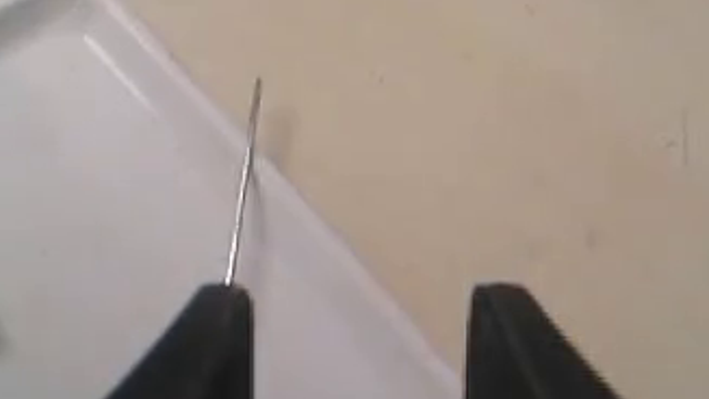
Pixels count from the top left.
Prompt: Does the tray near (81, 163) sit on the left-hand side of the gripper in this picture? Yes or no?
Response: yes

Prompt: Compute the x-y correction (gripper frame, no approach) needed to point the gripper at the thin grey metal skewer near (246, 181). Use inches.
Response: left by 1.7 in, down by 4.2 in

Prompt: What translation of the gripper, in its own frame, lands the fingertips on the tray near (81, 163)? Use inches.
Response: left by 4.1 in, down by 3.8 in, forward by 10.3 in

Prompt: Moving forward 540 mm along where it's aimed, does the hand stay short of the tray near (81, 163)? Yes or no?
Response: no

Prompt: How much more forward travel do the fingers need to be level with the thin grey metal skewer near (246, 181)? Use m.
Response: approx. 0.265 m

